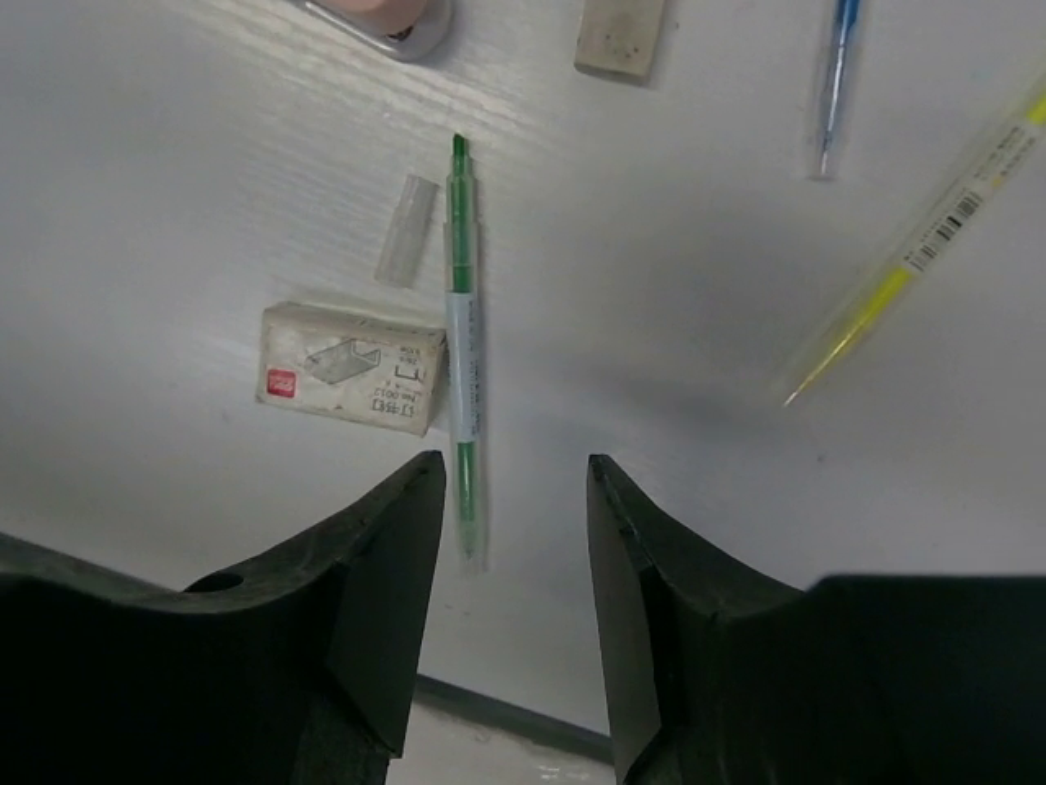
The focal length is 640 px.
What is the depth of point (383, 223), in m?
0.195
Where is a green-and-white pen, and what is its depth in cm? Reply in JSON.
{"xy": [463, 229], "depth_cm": 19.3}
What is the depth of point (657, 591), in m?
0.073
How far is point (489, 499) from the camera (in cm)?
22.1
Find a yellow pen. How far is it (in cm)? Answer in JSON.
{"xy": [997, 162], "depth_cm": 17.7}
